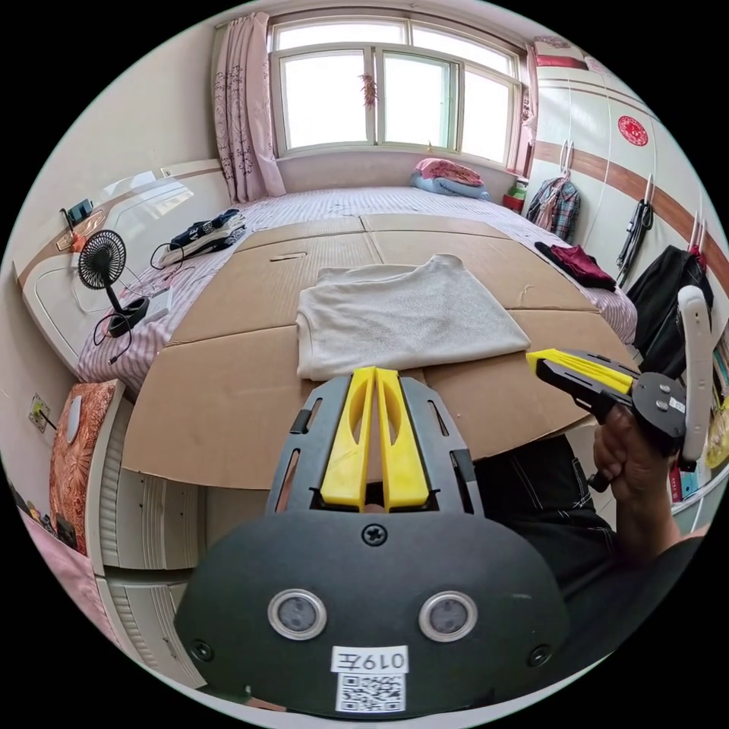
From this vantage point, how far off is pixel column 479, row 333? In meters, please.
0.388 m
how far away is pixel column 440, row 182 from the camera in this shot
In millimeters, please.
1732 mm
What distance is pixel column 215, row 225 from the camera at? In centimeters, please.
82.7 cm
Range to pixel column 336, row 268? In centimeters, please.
54.5 cm
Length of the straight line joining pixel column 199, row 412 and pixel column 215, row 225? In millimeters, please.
1133 mm
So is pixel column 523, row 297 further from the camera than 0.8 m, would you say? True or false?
false
